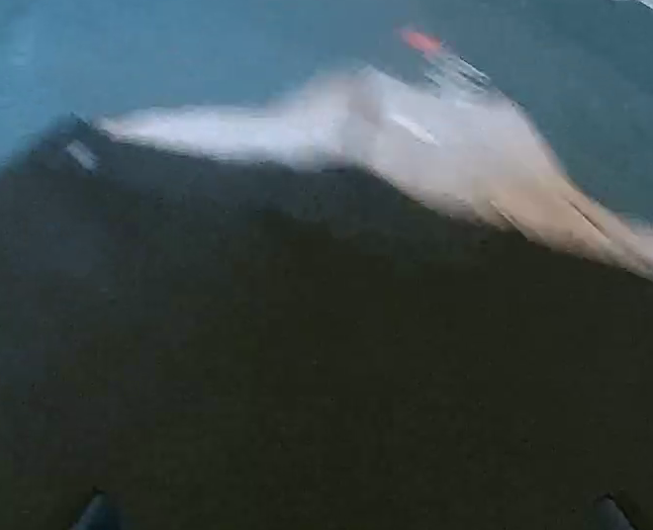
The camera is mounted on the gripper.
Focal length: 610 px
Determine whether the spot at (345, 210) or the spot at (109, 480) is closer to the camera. The spot at (109, 480)
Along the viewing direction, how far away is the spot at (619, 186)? 35.1 centimeters
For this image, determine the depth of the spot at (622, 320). 27.3 centimeters
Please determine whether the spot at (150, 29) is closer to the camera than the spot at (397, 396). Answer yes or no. No
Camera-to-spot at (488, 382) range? 25.2 centimeters
